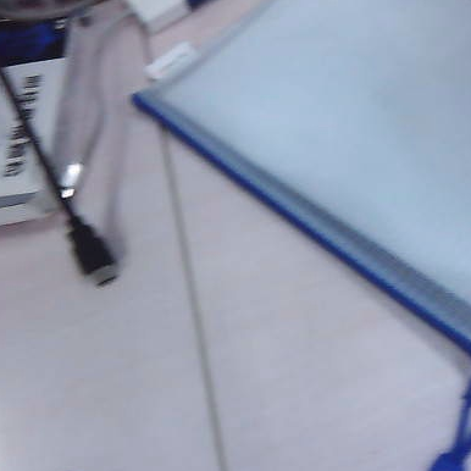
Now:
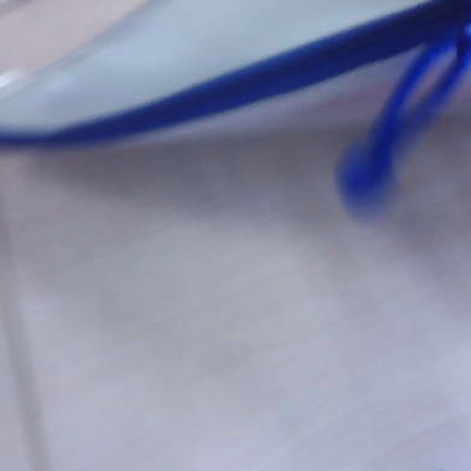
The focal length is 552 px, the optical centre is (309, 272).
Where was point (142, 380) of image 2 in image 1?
[287, 326]
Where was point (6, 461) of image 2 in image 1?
[180, 378]
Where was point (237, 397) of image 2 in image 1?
[365, 348]
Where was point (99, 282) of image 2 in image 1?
[255, 246]
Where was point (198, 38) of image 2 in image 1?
[345, 44]
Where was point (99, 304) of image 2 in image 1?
[254, 263]
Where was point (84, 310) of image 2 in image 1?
[243, 267]
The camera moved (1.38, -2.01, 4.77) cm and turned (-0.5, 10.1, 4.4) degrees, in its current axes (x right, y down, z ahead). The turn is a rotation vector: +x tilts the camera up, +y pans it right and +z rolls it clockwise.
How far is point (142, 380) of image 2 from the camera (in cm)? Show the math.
Same point in image 1: (287, 326)
Lens distortion: small
Corrected for the turn = (287, 326) rotated by (0.5, -10.1, -4.4) degrees = (192, 328)
Shift in y = 328 - 380 = -52 px
Pixels from centre = 328 - 272 = 56 px
Depth = (focal length × move down - pixels from centre × move ahead) / shift = (552 × (-2.01) - 56 × 4.77) / (-52) = (-1109.52 - 267.12) / (-52) = -1376.64 / (-52) = 26.5 cm
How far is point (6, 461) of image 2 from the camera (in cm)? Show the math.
Same point in image 1: (180, 378)
Lens distortion: small
Corrected for the turn = (180, 378) rotated by (0.5, -10.1, -4.4) degrees = (81, 393)
Shift in x = 81 - 6 = 75 px
Pixels from centre = 81 - 309 = -228 px
Depth = (focal length × move right - pixels from centre × move ahead) / shift = (552 × 1.38 - (-228) × 4.77) / 75 = (761.76 - (-1087.56)) / 75 = 1849.32 / 75 = 24.7 cm
